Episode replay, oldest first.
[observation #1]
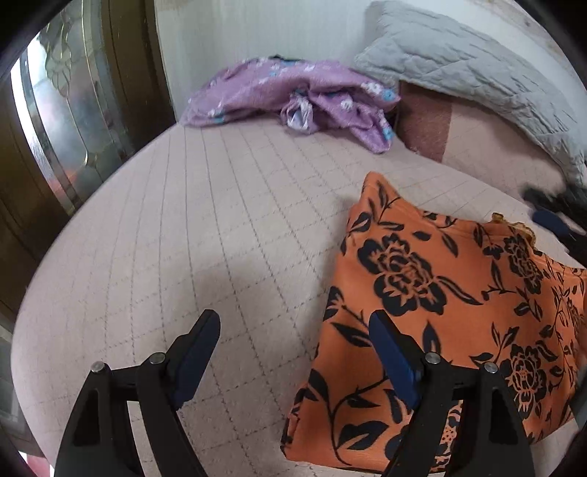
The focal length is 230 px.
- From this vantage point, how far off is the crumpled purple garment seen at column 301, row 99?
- 32.1 centimetres
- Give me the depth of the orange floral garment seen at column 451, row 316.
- 14.1 centimetres
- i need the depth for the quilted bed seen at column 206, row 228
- 22.9 centimetres
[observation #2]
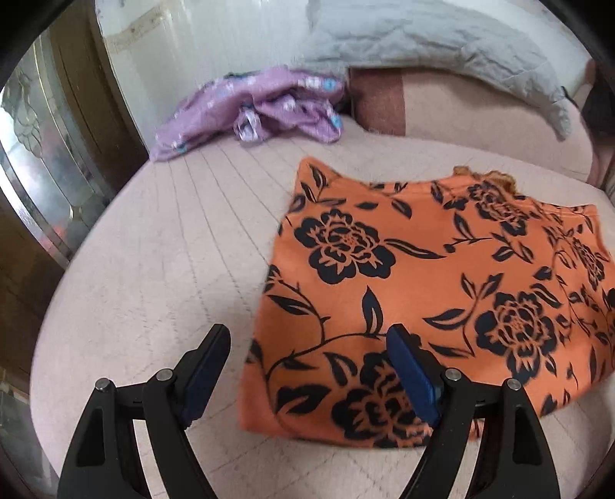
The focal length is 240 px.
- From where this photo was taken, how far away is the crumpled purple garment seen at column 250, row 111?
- 35.0 centimetres
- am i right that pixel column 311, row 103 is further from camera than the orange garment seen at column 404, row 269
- yep
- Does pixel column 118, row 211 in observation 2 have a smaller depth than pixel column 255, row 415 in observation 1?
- nope
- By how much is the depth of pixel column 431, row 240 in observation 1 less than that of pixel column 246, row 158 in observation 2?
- 17.5 centimetres
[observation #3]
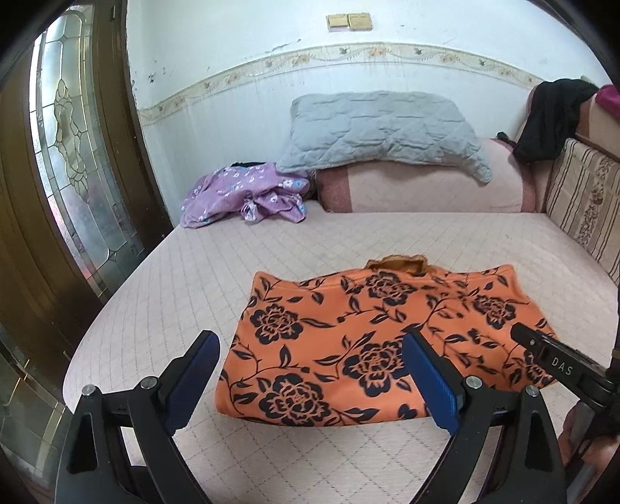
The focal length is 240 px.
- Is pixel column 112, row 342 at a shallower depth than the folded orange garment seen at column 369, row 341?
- nope
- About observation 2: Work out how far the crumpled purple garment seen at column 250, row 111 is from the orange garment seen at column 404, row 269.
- 37.0 centimetres
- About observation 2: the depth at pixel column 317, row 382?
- 12.1 centimetres
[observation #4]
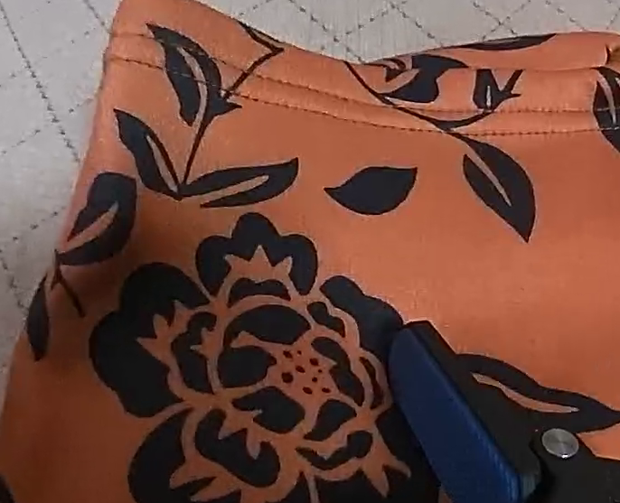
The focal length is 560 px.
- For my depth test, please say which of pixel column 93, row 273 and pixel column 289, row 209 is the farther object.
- pixel column 289, row 209
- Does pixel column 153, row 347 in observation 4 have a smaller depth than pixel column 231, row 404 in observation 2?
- yep
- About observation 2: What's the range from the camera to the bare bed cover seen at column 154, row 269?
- 23.9 centimetres
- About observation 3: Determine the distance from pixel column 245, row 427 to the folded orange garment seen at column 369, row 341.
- 18.9 centimetres
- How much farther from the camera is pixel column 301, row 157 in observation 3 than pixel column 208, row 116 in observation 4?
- 47.1 centimetres
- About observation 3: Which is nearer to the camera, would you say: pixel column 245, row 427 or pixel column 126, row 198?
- pixel column 245, row 427
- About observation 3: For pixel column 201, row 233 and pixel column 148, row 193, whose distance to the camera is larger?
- pixel column 148, row 193
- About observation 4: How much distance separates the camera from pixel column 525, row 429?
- 8.4 centimetres
